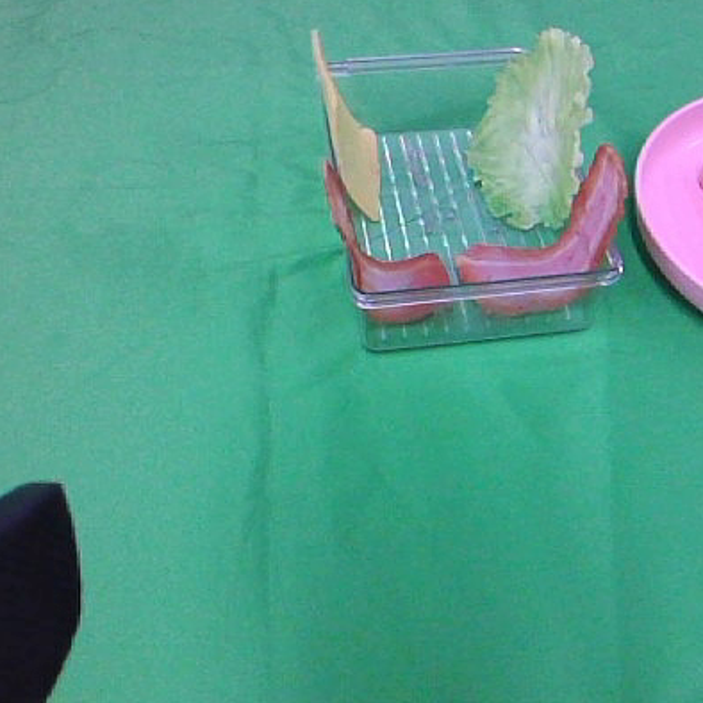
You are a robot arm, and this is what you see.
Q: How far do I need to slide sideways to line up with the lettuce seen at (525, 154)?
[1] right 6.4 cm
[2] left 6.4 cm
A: [1]
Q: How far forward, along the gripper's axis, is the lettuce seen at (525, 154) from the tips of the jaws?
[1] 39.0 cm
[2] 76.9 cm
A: [1]
